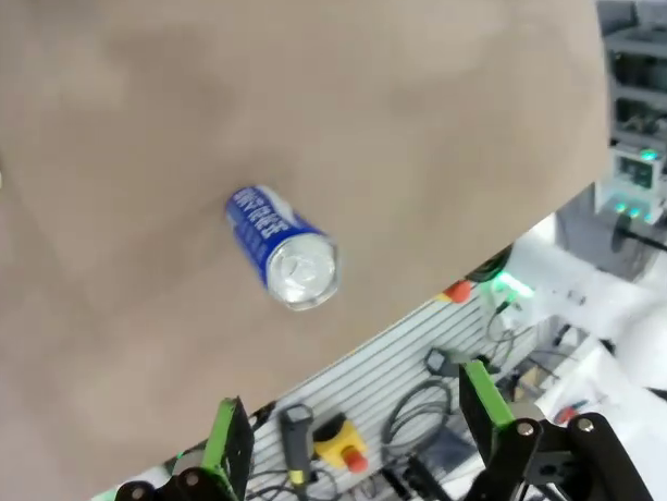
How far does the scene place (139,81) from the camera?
10.17 inches

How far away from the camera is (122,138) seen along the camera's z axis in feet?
0.88

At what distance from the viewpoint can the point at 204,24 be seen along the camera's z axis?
26.5 cm

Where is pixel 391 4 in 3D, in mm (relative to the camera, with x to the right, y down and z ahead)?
(57, -242, 335)

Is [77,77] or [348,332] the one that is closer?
[77,77]

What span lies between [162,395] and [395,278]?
303 millimetres

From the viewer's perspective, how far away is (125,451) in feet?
1.22

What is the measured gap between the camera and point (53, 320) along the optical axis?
0.28m

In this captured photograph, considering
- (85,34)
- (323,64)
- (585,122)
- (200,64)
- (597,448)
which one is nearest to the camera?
(597,448)

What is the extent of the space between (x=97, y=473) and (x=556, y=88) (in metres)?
0.83

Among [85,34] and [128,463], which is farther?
[128,463]

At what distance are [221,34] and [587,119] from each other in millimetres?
634

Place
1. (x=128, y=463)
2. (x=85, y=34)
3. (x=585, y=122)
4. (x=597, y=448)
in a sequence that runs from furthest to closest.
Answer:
(x=585, y=122), (x=128, y=463), (x=85, y=34), (x=597, y=448)

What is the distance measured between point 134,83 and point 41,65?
0.08 metres

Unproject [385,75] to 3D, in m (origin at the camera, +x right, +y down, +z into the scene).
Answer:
(0.052, -0.173, 0.364)

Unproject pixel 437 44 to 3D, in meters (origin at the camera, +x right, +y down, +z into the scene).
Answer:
(0.113, -0.223, 0.378)

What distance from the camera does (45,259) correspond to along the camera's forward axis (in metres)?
0.27

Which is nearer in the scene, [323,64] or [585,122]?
[323,64]

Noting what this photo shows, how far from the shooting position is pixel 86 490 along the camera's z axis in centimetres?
36.0

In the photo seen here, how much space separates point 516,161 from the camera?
51.7 centimetres

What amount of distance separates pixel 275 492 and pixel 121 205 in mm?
651

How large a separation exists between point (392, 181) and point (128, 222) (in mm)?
267

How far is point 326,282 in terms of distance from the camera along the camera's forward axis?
263mm
